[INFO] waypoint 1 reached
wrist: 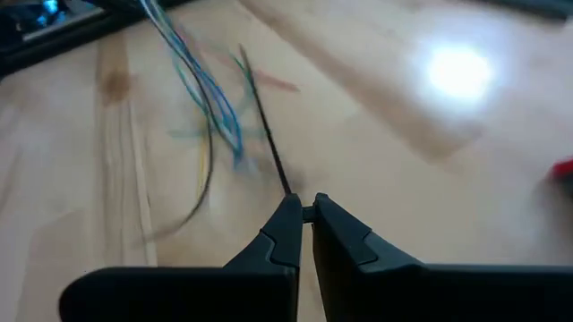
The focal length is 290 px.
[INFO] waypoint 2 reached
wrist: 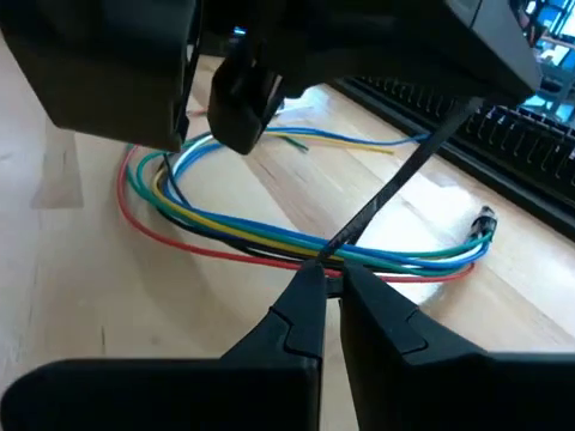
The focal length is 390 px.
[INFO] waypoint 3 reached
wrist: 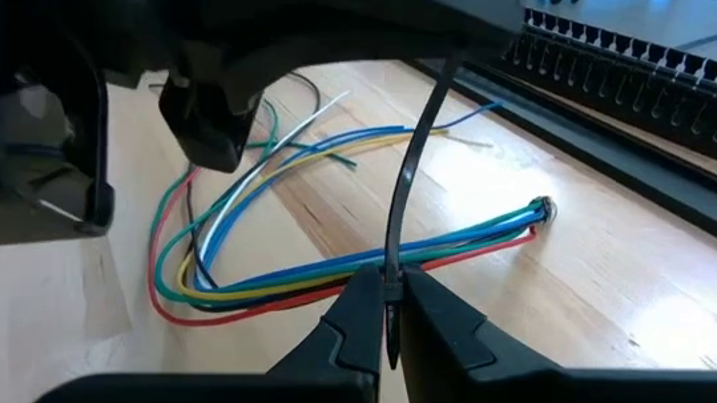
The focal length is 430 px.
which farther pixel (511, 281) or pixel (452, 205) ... pixel (452, 205)
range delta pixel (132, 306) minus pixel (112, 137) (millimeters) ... -107
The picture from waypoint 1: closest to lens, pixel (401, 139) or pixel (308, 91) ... pixel (401, 139)
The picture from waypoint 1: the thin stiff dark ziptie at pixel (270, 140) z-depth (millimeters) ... 230
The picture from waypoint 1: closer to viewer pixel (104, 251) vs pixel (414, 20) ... pixel (104, 251)
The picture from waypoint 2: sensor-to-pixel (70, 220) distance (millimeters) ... 160
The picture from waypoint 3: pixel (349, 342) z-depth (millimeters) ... 65
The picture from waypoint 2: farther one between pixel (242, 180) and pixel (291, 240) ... pixel (242, 180)
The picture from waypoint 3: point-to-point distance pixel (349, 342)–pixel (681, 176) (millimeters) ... 299
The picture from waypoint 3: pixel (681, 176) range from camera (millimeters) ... 275
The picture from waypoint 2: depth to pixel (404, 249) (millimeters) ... 199
